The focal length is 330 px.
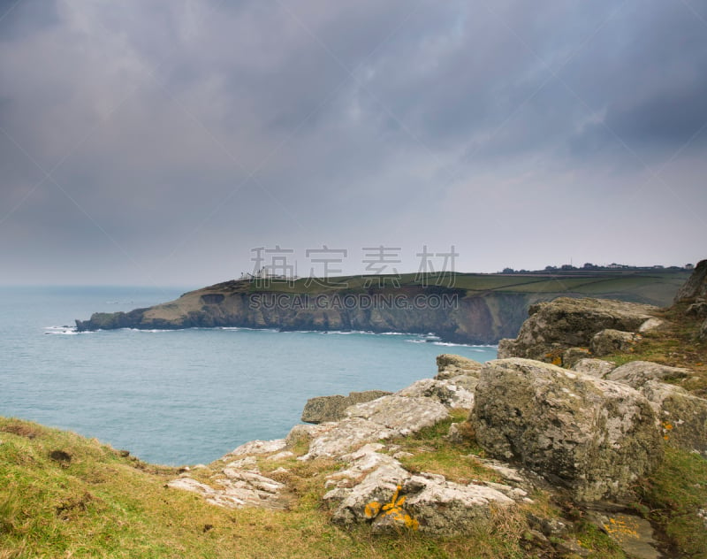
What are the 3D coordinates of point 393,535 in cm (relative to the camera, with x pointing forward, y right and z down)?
(683, 82, 525)

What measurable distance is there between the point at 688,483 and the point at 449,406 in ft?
26.6

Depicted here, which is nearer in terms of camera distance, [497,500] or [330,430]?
[497,500]

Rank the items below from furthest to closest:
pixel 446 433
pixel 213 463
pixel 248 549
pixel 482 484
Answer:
1. pixel 213 463
2. pixel 446 433
3. pixel 482 484
4. pixel 248 549

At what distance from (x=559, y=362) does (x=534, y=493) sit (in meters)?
14.0

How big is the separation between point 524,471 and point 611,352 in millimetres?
12986

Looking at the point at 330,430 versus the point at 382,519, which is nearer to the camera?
the point at 382,519

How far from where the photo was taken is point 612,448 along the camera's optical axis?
8.54 m

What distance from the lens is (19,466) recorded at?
6426 mm

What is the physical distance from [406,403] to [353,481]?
7023 millimetres

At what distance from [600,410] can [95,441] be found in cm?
1621

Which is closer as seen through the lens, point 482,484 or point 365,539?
point 365,539

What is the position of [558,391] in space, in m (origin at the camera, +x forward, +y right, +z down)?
(9.16, 5.63, 3.08)

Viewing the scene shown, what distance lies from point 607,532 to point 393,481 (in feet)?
14.5

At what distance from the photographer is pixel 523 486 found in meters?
8.16

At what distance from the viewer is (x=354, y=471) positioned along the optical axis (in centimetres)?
964

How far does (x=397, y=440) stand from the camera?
12.8 m

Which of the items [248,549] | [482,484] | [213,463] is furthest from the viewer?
[213,463]

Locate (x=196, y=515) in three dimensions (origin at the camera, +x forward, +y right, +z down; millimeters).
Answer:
(7297, -3438, 5162)

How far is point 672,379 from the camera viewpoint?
12.8 meters

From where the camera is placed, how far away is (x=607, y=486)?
323 inches

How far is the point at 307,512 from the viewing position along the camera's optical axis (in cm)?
812

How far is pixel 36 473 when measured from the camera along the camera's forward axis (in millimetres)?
6234
